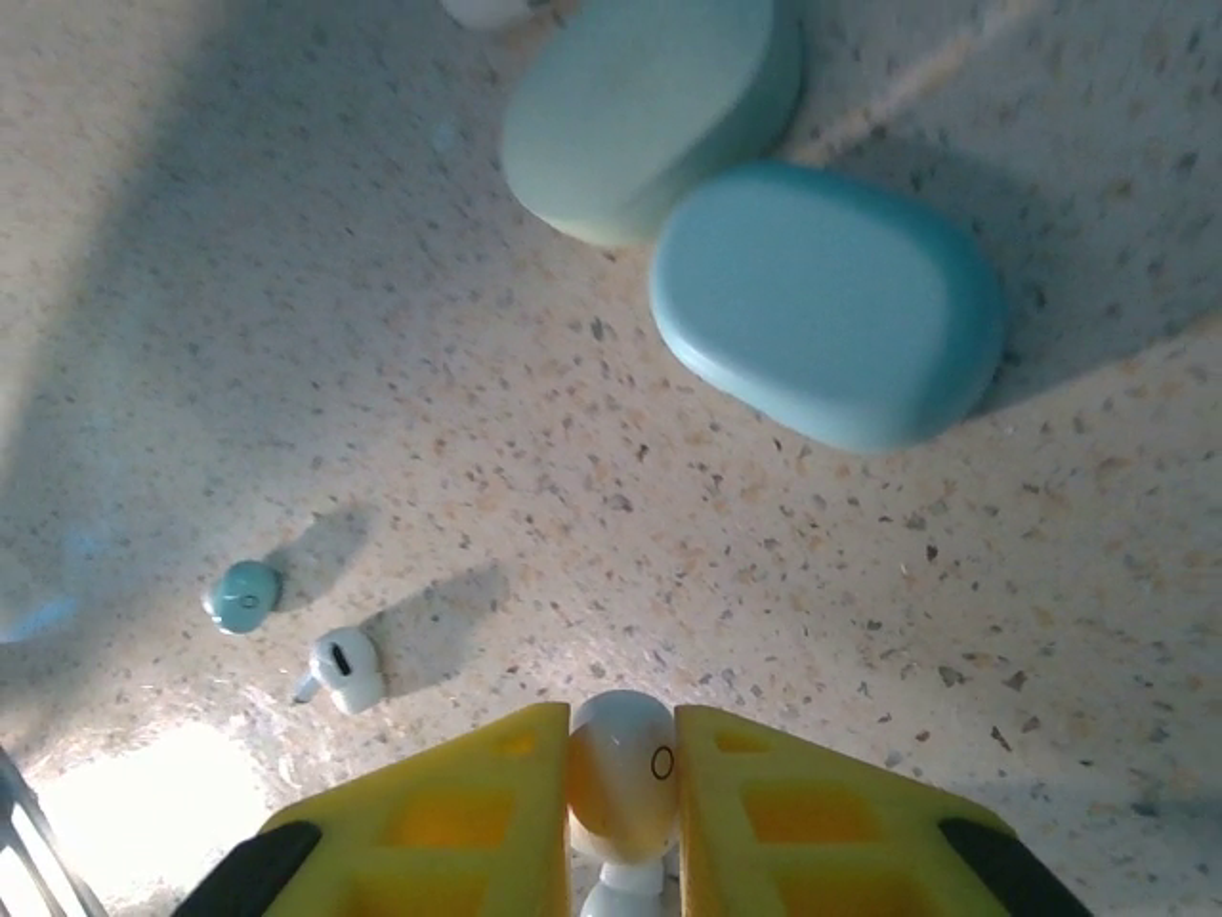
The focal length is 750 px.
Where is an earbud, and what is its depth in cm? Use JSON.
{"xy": [340, 654], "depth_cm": 18.4}
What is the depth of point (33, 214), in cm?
30.4
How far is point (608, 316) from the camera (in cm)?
16.4
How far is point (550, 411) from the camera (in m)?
0.171
